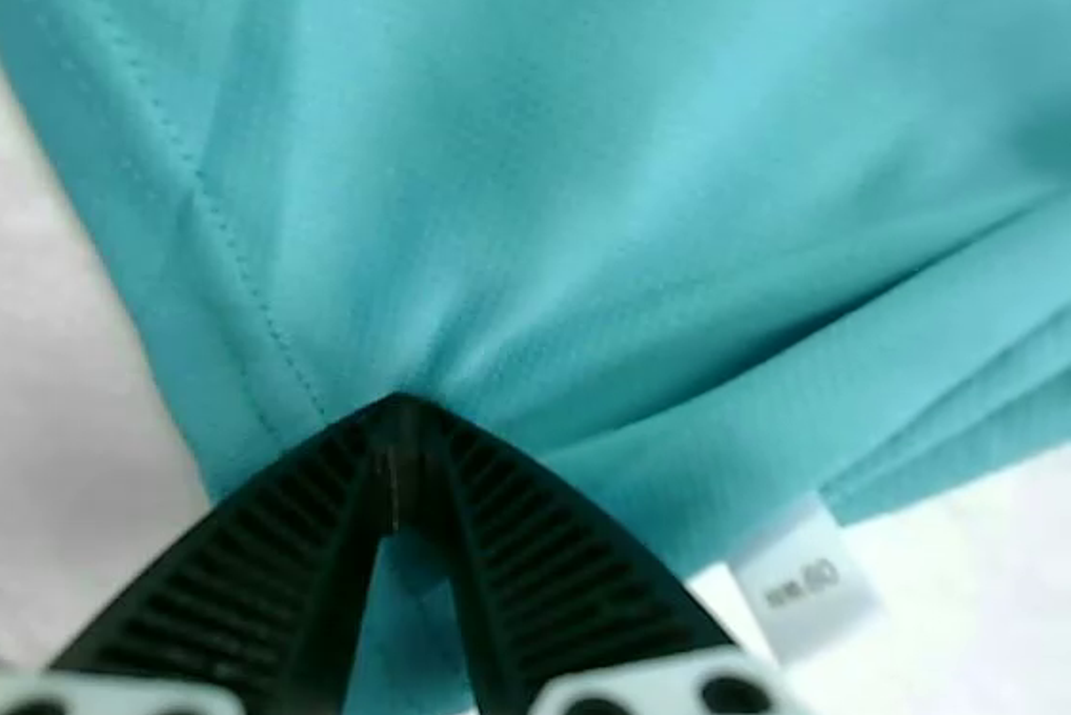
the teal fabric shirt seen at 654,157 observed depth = 11 cm
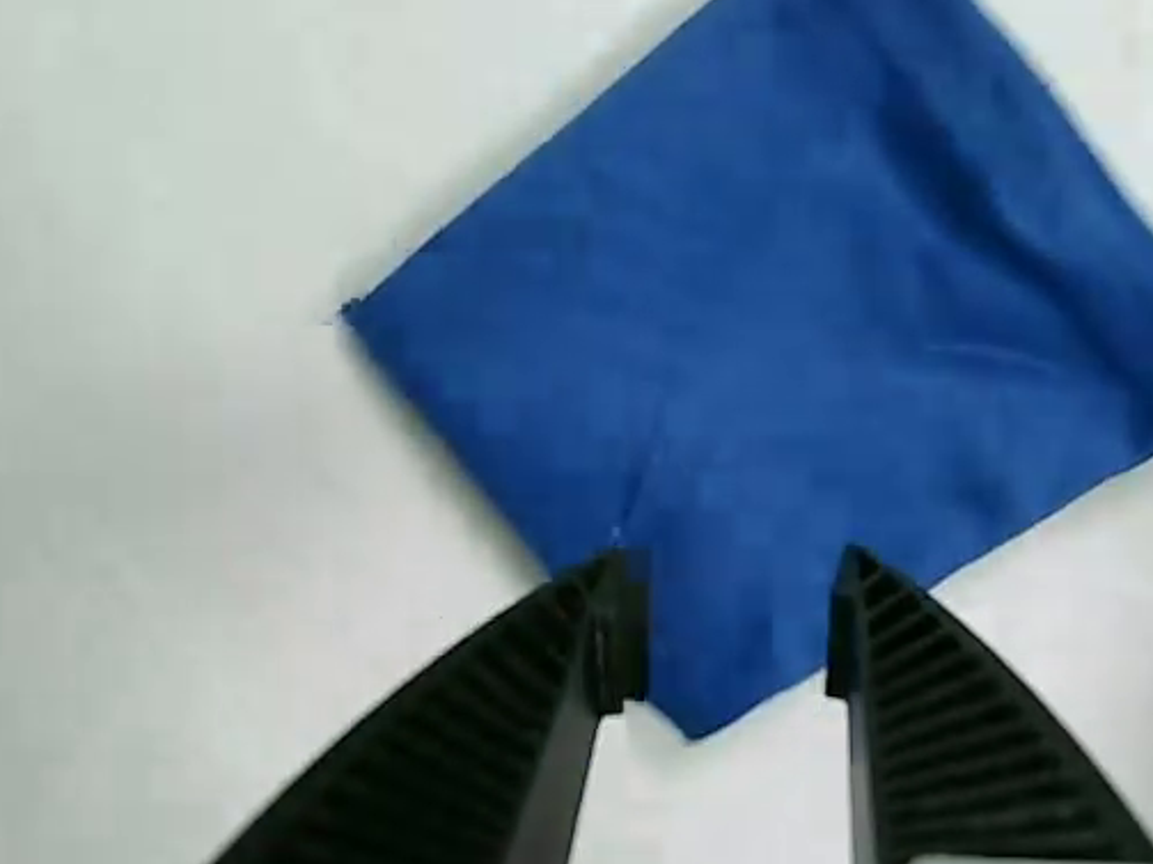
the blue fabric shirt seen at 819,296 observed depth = 27 cm
